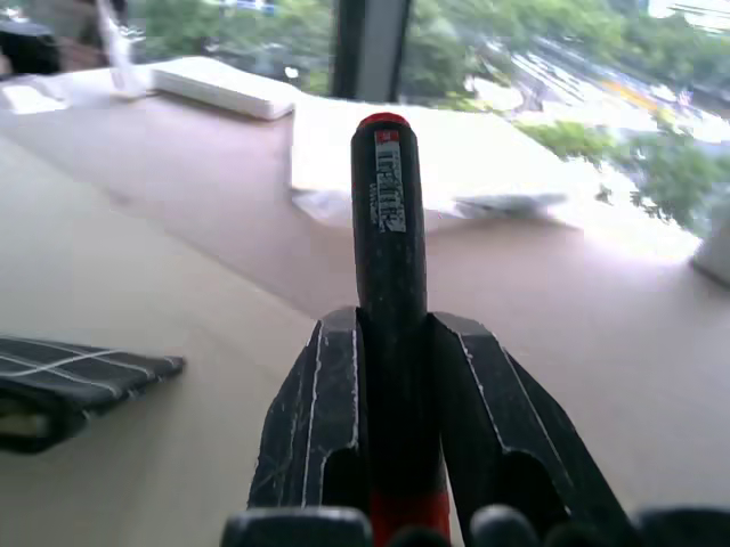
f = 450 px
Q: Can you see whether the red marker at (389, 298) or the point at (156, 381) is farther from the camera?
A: point at (156, 381)
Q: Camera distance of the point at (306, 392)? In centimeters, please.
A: 6.5
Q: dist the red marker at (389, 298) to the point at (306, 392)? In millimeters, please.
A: 33
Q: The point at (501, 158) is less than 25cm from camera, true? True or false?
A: False.
